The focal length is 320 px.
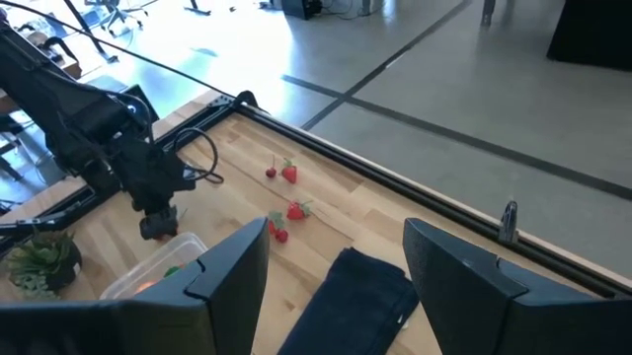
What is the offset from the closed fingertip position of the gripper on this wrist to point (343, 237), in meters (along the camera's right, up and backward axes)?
(0.039, -0.088, -0.447)

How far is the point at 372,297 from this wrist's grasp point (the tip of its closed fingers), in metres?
0.39

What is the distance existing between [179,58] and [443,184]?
10.305ft

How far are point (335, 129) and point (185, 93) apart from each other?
1.59 m

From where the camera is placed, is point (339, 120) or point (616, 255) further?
point (339, 120)

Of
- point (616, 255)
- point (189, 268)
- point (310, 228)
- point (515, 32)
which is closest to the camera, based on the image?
point (189, 268)

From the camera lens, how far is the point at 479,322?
69 mm

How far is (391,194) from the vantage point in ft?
1.97

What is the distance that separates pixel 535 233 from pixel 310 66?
213.4cm

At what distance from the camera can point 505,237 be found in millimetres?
477

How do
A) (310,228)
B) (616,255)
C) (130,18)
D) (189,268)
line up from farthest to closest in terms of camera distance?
(130,18)
(616,255)
(310,228)
(189,268)

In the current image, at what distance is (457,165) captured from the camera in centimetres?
177.2

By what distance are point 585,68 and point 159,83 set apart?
3498 millimetres

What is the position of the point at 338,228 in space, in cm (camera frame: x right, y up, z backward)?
(4.2, -9.3, -57.0)

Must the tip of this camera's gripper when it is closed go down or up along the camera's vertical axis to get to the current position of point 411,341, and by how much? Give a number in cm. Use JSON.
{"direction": "down", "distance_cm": 20.2}

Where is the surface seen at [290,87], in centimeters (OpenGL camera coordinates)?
(-19.4, 72.6, -265.0)

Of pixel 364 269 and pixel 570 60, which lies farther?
pixel 570 60

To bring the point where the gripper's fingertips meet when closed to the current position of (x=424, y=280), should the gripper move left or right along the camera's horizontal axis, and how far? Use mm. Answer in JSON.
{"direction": "right", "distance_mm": 21}

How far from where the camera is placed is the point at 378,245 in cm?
53.3

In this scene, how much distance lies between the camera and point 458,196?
162.5 cm

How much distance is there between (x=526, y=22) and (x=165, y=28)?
4219mm

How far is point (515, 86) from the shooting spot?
2.15 meters

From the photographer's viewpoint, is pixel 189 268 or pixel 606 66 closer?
pixel 189 268

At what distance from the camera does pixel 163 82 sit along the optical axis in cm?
316.1

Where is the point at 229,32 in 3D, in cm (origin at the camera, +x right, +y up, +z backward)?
(-100.0, 169.3, -378.2)

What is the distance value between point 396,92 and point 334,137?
0.63 meters

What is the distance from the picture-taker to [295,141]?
76.1cm
